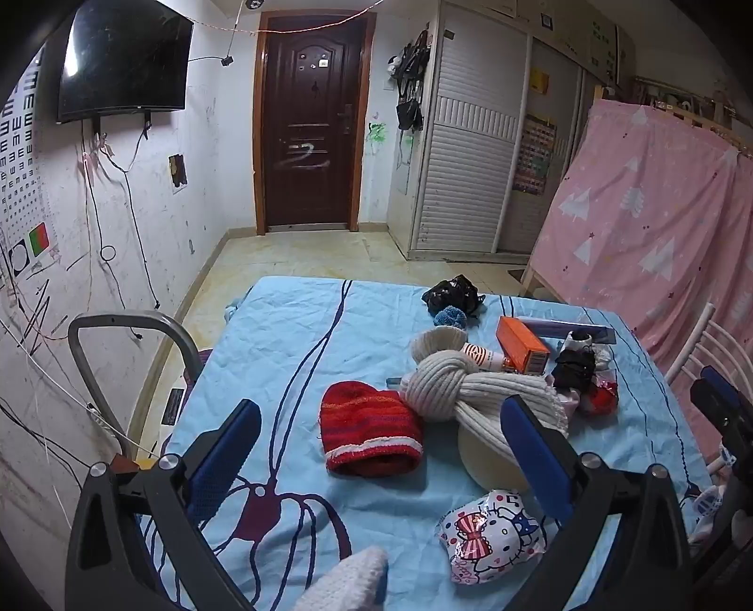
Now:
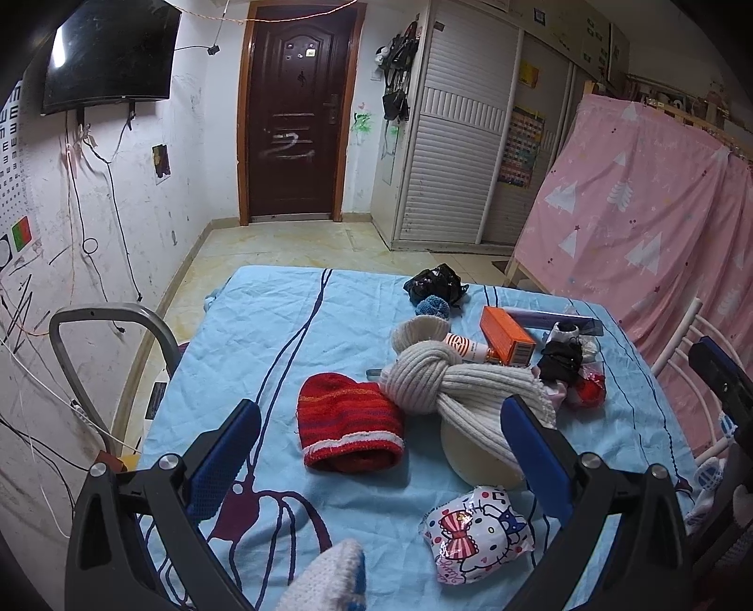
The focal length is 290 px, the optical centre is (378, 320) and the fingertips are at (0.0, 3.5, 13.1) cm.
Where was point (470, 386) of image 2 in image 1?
[486, 394]
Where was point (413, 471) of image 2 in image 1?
[431, 475]
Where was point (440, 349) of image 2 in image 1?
[458, 359]
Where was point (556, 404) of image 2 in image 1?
[569, 411]
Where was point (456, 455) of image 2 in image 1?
[472, 460]
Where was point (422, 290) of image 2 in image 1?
[440, 301]
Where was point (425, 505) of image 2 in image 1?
[442, 508]
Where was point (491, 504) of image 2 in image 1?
[505, 506]
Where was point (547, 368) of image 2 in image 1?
[561, 376]
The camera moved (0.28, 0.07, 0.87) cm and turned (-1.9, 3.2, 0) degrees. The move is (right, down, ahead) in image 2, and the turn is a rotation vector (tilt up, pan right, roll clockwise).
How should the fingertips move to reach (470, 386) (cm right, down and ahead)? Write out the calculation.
Same point in image 1: (486, 394)
Lens distortion: small
Corrected for the turn = (486, 394) rotated by (1.9, -3.2, 0) degrees = (467, 383)
Shift in x = 467 - 470 = -3 px, too small to triangulate
Estimated depth ≈ 16.5 cm
Right of the camera ≈ 5.5 cm
Down from the camera ≈ 4.0 cm
From the fingertips = (right, down, depth) - fingertips = (5.5, 4.0, 16.5) - (0.0, 3.5, 13.1) = (5.5, 0.5, 3.4) cm
Would closing now pinch that exact spot? no
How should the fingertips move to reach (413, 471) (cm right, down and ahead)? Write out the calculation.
Same point in image 1: (431, 475)
Lens distortion: too large to triangulate
Estimated depth ≈ 17.5 cm
Right of the camera ≈ 2.4 cm
Down from the camera ≈ 10.2 cm
From the fingertips = (right, down, depth) - fingertips = (2.4, 10.2, 17.5) - (0.0, 3.5, 13.1) = (2.4, 6.7, 4.4) cm
Would closing now pinch that exact spot? no
